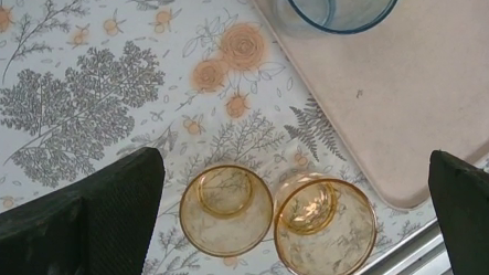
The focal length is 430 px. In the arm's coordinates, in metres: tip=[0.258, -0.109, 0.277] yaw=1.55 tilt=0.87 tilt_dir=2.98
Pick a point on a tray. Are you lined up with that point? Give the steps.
Tray: at (469, 59)
Where the gripper would land if lowered vertically: (251, 119)
Gap right in the picture ≈ 0.226 m
Gap up in the picture ≈ 0.060 m
Picture right, in the arm's axes = (cos(yaw), sin(yaw)) = (cos(1.55), sin(1.55)) = (0.021, 1.000)
Picture up, in the arm's axes = (-sin(yaw), cos(yaw)) = (-1.000, 0.021)
Move = gap right × picture right + gap up × picture up = 0.226 × (0.021, 1.000) + 0.060 × (-1.000, 0.021) = (-0.055, 0.227) m
Goal = tip + move = (0.258, -0.109) + (-0.055, 0.227) = (0.203, 0.118) m
Length of the move = √((-0.055)² + 0.227²) = 0.234 m
Lined up (within 0.02 m)? 0.234 ≥ 0.02, so no
